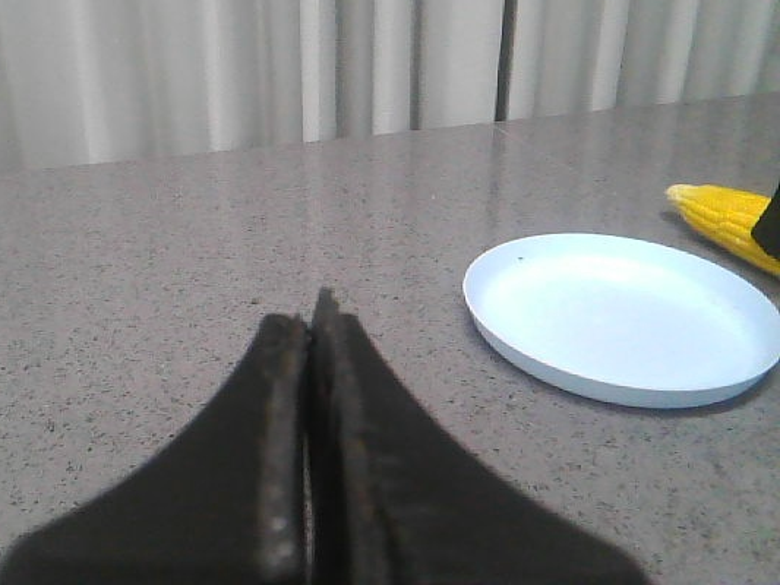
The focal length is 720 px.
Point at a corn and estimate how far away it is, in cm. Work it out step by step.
Pixel: (719, 212)
Endpoints: (717, 243), (743, 192)
Apparent size = √((743 - 717)² + (243 - 192)²) = 57 px
True size ≈ 4.5 cm
Depth = focal length × true size / apparent size = 720 × 4.5 / 57 = 56.8 cm
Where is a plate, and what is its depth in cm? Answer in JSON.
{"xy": [635, 322], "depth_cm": 45.5}
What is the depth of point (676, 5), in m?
0.906
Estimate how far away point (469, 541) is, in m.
0.062
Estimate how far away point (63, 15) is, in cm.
72.6
